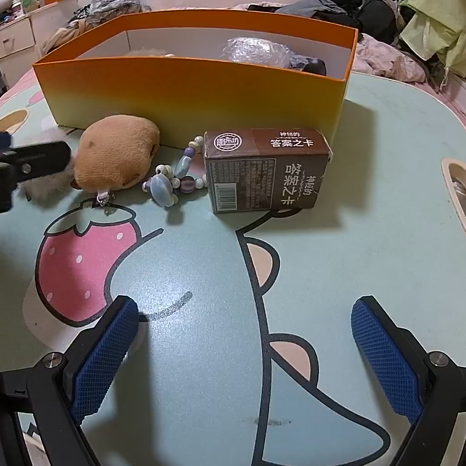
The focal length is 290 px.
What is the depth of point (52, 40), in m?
0.990
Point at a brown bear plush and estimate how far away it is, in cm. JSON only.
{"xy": [117, 148], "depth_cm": 14.5}
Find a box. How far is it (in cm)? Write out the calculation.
Pixel: (256, 169)
Edge pixels: (206, 172), (326, 166)
Span in the image = √((326 − 206)² + (172 − 166)²) = 120 px
Real span ≈ 5.5 cm
Depth = focal length × real span ÷ span in the image = 290 × 5.5 ÷ 120 = 13.3 cm
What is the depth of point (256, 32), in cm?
21.0
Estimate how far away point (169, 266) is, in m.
0.132
